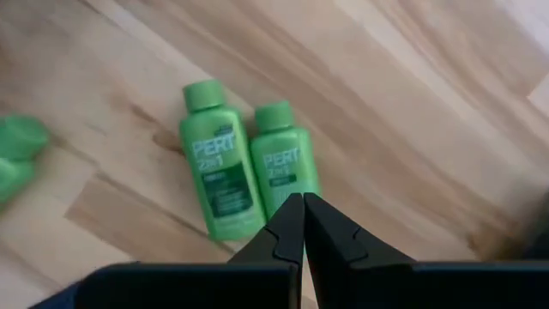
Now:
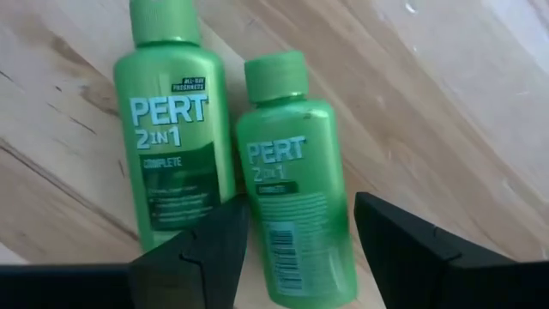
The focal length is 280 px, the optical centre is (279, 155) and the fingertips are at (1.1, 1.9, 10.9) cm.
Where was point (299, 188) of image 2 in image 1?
[296, 178]
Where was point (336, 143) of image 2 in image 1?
[312, 151]
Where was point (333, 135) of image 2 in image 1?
[310, 147]
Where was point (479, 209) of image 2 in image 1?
[411, 185]
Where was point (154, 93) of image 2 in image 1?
[205, 138]
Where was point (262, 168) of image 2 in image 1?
[274, 169]
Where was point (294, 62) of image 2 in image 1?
[284, 108]
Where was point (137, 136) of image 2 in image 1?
[198, 163]
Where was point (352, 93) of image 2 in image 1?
[321, 119]
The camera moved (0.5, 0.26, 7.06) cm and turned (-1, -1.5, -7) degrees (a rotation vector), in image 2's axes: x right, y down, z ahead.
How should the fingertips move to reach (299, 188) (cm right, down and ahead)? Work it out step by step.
In image 1: (296, 178)
Lens distortion: small, but the shift is too small to rely on once the turn is undone
Estimated depth ≈ 9.8 cm
Right of the camera = (x - centre x) · depth / focal length = (299 - 279) · 9.8 / 280 = 0.7 cm
Down from the camera = (y - centre y) · depth / focal length = (188 - 155) · 9.8 / 280 = 1.2 cm
From the fingertips = (right, down, depth) - fingertips = (0.7, 1.2, 9.8) - (1.1, 1.9, 10.9) = (-0.4, -0.7, -1.1) cm
Would the fingertips close on that exact spot? maybe
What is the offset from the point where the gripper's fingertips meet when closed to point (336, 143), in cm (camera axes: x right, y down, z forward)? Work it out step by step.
In image 1: (312, 151)
Lens distortion: small, but the shift is too small to rely on once the turn is undone
Estimated depth ≈ 10.4 cm
Right of the camera = (x - centre x) · depth / focal length = (336 - 279) · 10.4 / 280 = 2.1 cm
Down from the camera = (y - centre y) · depth / focal length = (143 - 155) · 10.4 / 280 = -0.4 cm
From the fingertips = (right, down, depth) - fingertips = (2.1, -0.4, 10.4) - (1.1, 1.9, 10.9) = (1.0, -2.3, -0.5) cm
Would the fingertips close on that exact spot? no
